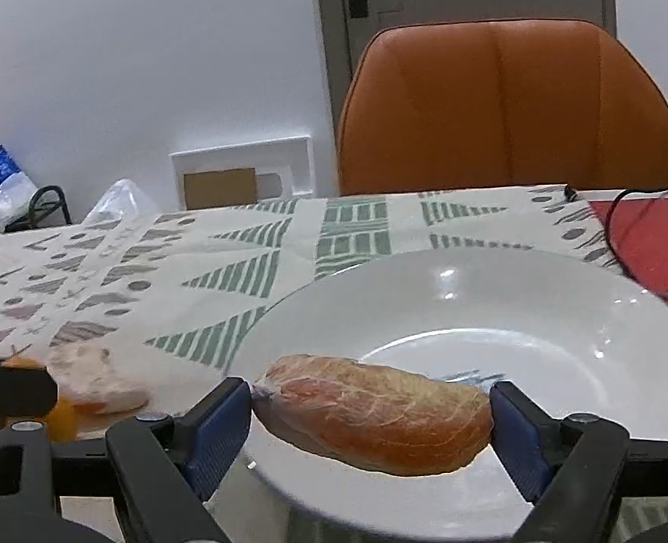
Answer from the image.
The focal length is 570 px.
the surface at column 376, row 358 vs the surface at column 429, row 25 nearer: The surface at column 376, row 358
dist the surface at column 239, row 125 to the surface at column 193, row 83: 8.0 in
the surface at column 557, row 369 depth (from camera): 10.2 in
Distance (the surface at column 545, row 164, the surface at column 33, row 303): 26.0 in
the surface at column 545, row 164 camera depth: 29.8 in
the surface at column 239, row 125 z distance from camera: 68.3 in
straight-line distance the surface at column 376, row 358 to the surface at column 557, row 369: 3.6 in
